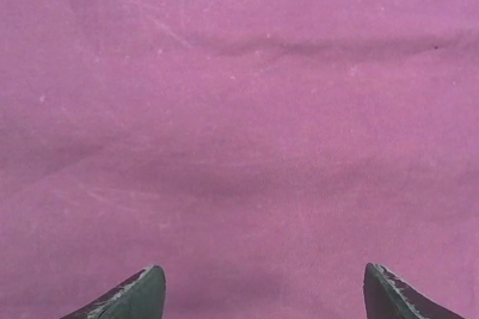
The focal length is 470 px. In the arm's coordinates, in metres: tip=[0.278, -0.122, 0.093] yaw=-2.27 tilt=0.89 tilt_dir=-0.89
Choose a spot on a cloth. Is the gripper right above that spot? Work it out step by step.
Cloth: pixel (261, 100)
Where the gripper would land: (234, 249)
Offset right in the image ≈ 0.012 m
Offset up in the image ≈ 0.073 m
Image right, in the arm's axes = (cos(yaw), sin(yaw)) = (cos(-2.27), sin(-2.27)) = (-0.644, -0.765)
Image up, in the arm's axes = (-sin(yaw), cos(yaw)) = (0.765, -0.644)
Move = offset right · image right + offset up · image up = 0.012 · (-0.644, -0.765) + 0.073 · (0.765, -0.644) = (0.048, -0.056) m
Target = tip + move = (0.278, -0.122) + (0.048, -0.056) = (0.326, -0.178) m
Length of the move = √(0.048² + (-0.056)²) = 0.074 m
Lined up (within 0.02 m)? 0.074 ≥ 0.02, so no
